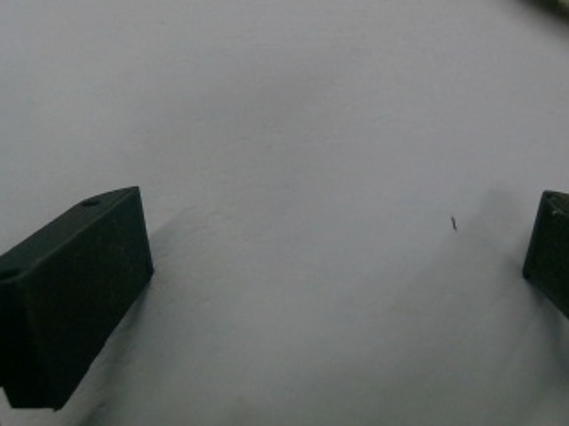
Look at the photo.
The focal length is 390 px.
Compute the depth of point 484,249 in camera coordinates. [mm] 97 millimeters
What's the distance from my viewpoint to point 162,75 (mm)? 124 millimeters
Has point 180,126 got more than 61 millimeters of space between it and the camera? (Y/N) Y
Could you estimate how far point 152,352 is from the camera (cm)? 9.0 centimeters
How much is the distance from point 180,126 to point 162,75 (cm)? 2.1 centimeters
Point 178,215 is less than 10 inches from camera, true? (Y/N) Y
